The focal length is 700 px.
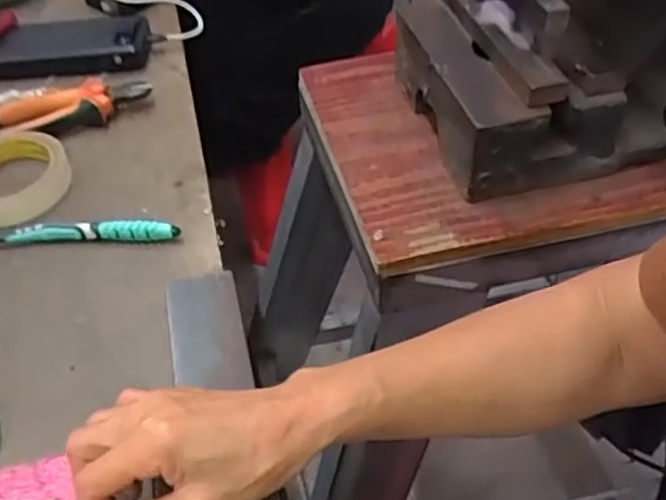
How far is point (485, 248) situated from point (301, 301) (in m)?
0.420

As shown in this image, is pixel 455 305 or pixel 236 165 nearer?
pixel 455 305

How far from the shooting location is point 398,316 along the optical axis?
0.612m

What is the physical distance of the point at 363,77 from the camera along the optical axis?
29.12 inches

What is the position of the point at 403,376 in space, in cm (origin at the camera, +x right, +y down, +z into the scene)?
(3.8, 6.9, 38.2)

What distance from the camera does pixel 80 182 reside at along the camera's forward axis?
582 millimetres

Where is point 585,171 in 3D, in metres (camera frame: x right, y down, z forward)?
(0.216, -0.067, 0.611)

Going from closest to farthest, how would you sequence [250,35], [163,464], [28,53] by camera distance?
[163,464]
[28,53]
[250,35]

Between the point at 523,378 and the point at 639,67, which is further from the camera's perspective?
the point at 639,67

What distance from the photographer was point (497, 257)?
59.1cm

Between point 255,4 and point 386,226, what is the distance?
55.7cm

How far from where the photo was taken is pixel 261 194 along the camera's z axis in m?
1.343

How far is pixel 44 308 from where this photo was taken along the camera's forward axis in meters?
0.497

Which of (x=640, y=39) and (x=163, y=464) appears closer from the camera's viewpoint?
(x=163, y=464)

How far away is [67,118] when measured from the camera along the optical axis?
629 millimetres

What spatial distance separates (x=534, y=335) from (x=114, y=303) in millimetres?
285

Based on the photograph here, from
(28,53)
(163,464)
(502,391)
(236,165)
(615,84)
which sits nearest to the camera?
(163,464)

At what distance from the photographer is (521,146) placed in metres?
0.572

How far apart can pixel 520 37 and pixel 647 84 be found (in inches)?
4.55

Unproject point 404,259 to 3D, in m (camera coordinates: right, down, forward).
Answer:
(0.057, 0.008, 0.566)

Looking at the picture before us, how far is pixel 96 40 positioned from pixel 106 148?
0.493 ft

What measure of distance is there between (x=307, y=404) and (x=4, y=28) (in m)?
0.565

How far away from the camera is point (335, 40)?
1150 mm
